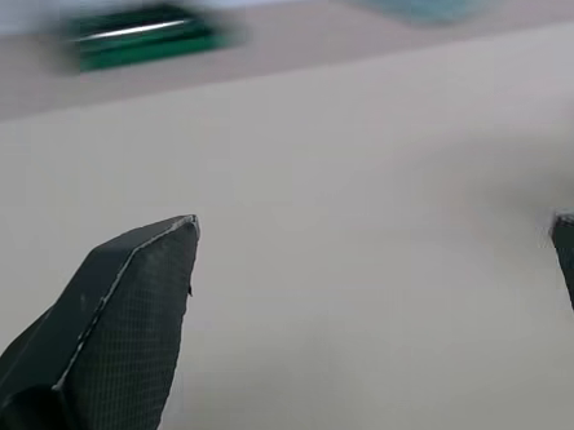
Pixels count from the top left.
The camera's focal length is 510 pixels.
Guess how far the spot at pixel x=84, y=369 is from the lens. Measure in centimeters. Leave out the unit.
6.2
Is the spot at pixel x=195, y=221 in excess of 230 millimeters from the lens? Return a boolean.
False
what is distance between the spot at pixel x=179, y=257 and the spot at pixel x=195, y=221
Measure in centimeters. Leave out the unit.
1.2
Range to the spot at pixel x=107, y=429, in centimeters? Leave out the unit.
6.7
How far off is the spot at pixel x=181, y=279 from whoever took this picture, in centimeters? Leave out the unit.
9.4
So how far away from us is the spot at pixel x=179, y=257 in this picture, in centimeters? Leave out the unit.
9.3
